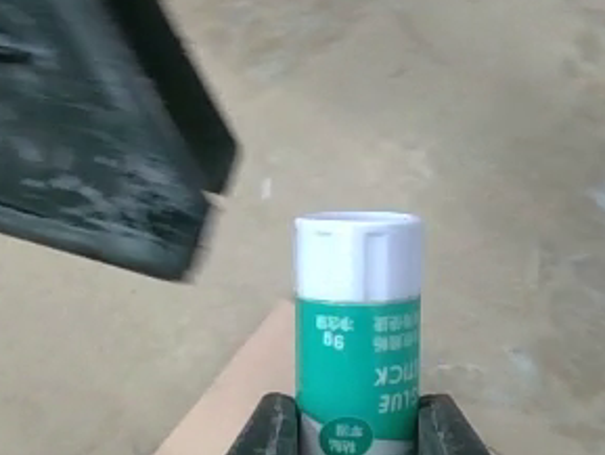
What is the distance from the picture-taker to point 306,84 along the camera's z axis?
395 millimetres

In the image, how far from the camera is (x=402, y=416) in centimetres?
13.5

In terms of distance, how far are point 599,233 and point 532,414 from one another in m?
0.073

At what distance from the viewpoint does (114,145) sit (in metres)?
0.128

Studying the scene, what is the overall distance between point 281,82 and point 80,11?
0.277 metres

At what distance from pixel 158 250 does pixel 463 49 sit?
0.902ft

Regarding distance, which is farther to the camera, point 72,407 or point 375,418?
point 72,407

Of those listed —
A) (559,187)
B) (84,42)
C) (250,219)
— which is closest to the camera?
(84,42)

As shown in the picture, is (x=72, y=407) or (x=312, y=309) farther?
(x=72, y=407)

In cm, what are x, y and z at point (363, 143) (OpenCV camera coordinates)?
(2.6, -3.4, 37.6)

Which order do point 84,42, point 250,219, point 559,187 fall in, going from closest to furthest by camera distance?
point 84,42 < point 559,187 < point 250,219

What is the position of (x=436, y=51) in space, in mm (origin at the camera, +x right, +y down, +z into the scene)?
(57, -73, 384)

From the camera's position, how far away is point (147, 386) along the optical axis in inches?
14.18

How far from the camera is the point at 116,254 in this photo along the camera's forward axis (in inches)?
5.18

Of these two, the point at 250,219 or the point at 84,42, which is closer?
the point at 84,42

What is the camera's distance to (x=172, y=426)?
13.80 inches

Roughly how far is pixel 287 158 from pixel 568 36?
0.408 ft

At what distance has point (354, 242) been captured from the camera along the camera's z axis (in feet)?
0.426

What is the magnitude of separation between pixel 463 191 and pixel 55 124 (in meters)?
0.248

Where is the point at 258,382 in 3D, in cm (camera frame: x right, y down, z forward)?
(-1.6, 6.0, 34.7)

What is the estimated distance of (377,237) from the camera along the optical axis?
0.426 feet

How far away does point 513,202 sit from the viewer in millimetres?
348
